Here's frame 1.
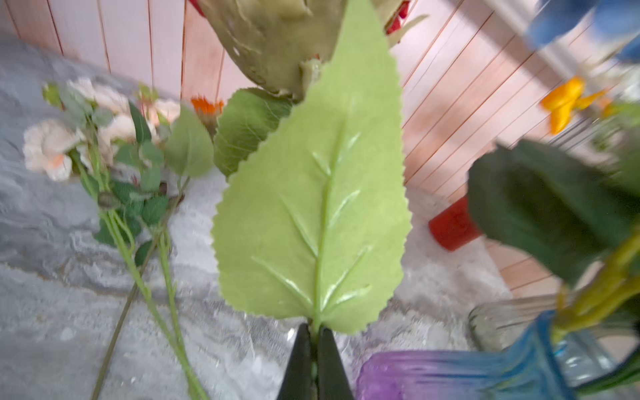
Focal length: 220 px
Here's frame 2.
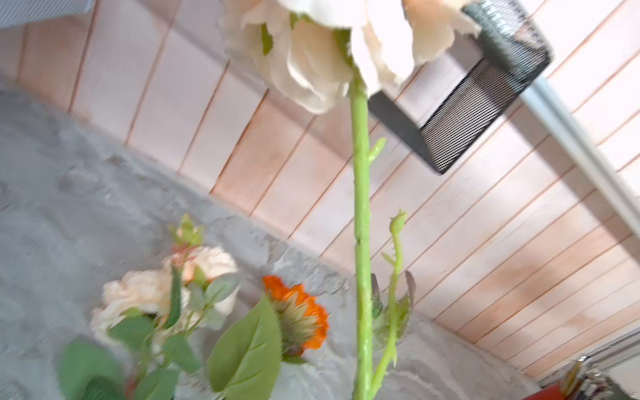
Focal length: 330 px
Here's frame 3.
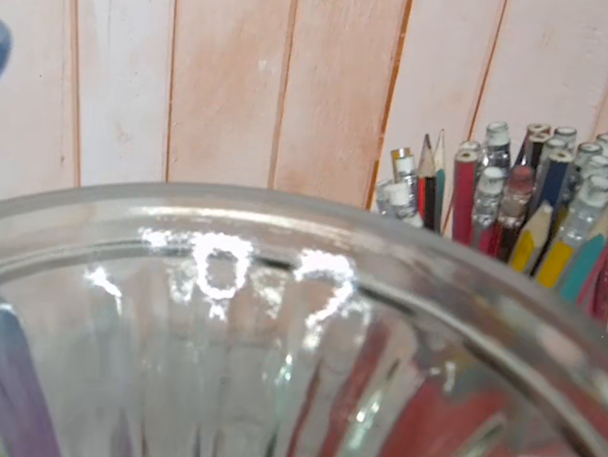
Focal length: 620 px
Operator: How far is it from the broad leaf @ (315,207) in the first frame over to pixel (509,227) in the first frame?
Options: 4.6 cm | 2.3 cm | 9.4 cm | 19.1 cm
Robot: 19.1 cm
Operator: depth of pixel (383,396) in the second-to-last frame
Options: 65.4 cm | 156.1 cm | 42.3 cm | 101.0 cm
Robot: 42.3 cm
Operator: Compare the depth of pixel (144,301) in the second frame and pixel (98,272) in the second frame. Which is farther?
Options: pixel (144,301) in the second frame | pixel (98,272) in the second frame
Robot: pixel (98,272) in the second frame
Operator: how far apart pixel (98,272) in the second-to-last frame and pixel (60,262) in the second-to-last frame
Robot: 3.0 cm
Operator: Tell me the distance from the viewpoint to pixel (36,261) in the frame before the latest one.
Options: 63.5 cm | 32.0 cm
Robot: 32.0 cm
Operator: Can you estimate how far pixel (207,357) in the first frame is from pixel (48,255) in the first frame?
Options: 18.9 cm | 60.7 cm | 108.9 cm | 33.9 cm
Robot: 18.9 cm
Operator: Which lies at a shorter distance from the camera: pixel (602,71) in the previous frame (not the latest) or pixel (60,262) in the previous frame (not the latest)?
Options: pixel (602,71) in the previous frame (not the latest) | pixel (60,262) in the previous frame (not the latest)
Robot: pixel (60,262) in the previous frame (not the latest)
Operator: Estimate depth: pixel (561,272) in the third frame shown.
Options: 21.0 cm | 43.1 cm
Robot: 21.0 cm
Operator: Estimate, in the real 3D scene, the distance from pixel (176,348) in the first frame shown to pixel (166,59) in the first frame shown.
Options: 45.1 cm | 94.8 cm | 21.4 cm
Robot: 45.1 cm
